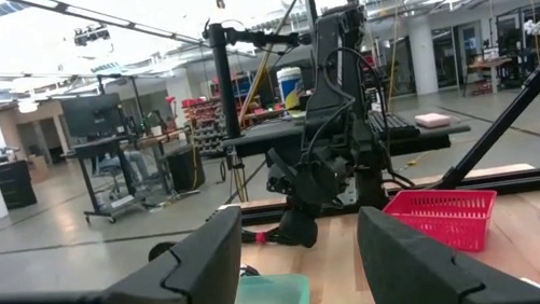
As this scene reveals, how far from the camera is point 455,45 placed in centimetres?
505.8

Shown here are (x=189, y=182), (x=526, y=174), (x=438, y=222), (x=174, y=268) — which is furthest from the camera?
(x=189, y=182)

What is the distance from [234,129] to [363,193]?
2.510 feet

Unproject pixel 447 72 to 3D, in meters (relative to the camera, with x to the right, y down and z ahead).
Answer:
(2.594, -1.154, 5.095)

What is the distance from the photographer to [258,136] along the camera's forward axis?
55.90 inches

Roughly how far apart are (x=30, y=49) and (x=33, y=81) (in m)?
0.479

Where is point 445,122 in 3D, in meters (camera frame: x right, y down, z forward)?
(0.700, -0.118, 1.390)

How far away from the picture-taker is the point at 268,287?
1.562 feet

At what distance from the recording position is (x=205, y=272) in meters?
0.065

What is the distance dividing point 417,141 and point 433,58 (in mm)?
4338

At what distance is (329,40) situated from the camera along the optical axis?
594 mm

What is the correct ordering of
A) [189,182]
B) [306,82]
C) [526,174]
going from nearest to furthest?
[526,174], [306,82], [189,182]

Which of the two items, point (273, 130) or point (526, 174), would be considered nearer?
point (526, 174)

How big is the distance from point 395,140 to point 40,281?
308.7 cm

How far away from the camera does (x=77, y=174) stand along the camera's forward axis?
572.3 centimetres

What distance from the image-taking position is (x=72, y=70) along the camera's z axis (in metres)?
5.369

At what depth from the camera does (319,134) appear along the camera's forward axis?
561 millimetres

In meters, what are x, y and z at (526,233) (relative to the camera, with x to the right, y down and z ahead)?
(0.459, 0.146, 0.615)

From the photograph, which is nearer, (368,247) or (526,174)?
(368,247)

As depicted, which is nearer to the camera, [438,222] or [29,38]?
[438,222]

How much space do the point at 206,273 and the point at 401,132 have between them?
4.516 feet

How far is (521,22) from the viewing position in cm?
501.7

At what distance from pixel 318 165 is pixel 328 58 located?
0.185 metres
